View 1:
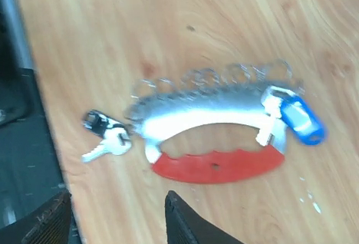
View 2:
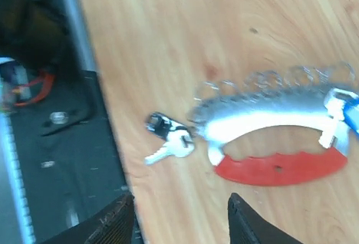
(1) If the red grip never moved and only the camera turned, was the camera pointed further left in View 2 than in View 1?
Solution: yes
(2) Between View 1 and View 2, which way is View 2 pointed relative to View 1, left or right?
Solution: left
